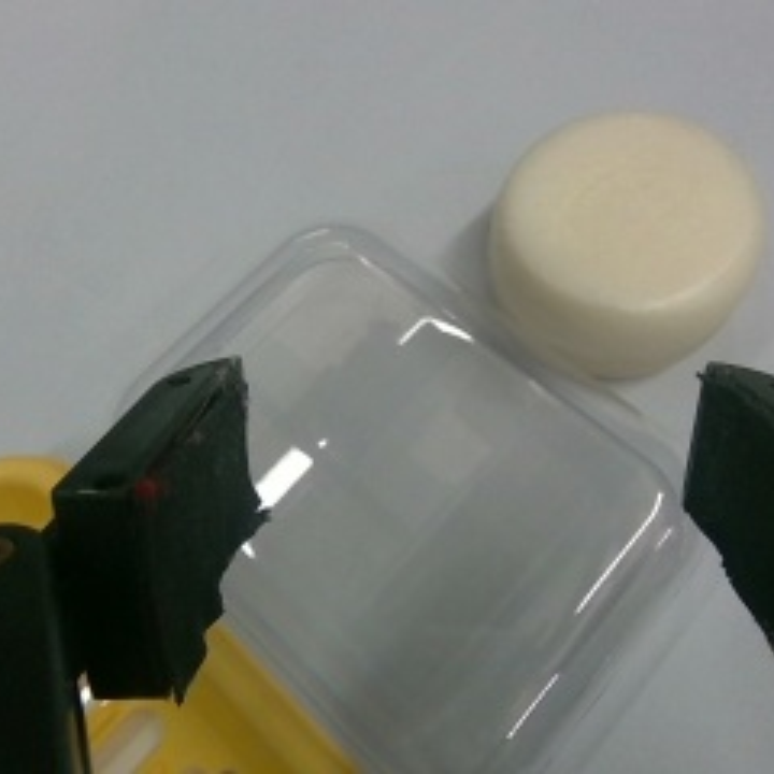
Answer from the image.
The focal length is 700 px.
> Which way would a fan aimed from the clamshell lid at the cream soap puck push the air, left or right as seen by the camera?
right
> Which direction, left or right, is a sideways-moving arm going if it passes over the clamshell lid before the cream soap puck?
right
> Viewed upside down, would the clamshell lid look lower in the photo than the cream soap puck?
no
